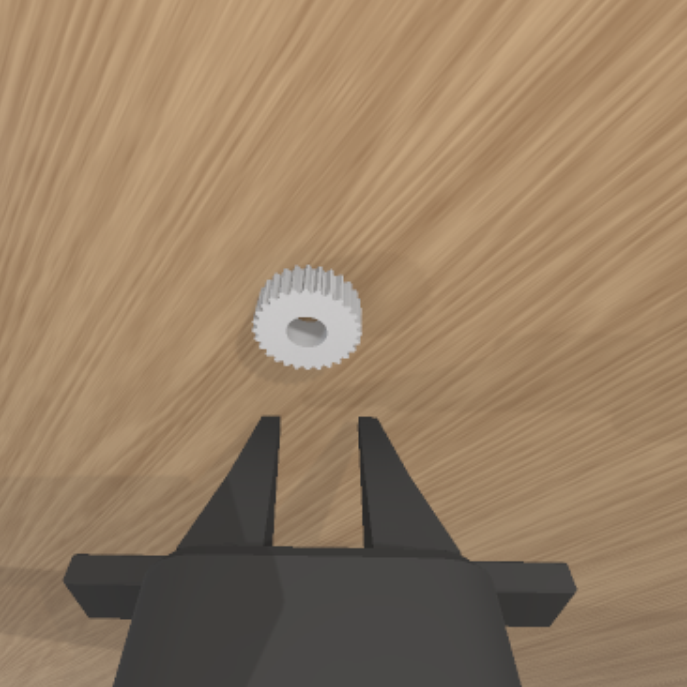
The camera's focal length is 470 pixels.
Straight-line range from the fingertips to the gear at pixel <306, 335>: 0.04 m.
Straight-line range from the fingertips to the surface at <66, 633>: 0.29 m.
